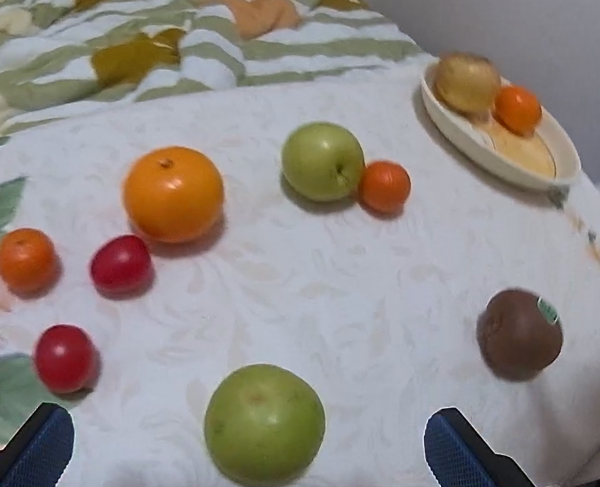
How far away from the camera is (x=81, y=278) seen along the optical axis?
0.215m

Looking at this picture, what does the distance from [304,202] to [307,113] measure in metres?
0.110

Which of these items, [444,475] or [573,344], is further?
[573,344]

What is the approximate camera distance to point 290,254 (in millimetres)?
257

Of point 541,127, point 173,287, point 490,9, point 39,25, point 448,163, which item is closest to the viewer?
point 173,287

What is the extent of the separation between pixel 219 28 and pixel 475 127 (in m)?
0.543

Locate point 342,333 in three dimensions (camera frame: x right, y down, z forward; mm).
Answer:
(24, 50, 231)

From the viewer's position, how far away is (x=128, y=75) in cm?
63.3

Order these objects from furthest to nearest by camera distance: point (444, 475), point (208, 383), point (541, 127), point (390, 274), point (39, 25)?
point (39, 25), point (541, 127), point (390, 274), point (208, 383), point (444, 475)

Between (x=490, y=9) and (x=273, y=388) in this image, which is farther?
(x=490, y=9)

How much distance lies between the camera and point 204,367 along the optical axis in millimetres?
201

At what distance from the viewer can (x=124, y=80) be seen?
632mm

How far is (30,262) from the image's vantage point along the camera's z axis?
0.188 meters

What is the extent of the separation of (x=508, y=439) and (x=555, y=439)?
44 mm

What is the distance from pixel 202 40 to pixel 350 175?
21.11 inches

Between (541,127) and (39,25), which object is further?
(39,25)

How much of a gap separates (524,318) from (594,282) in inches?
6.88

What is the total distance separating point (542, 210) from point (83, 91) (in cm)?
67.3

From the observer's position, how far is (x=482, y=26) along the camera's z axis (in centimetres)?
93.6

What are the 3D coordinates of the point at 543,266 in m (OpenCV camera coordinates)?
(0.207, 0.014, 0.310)

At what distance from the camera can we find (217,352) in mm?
208

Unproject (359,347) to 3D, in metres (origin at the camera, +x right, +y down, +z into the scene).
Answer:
(0.034, 0.057, 0.228)

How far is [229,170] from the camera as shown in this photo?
29.1cm
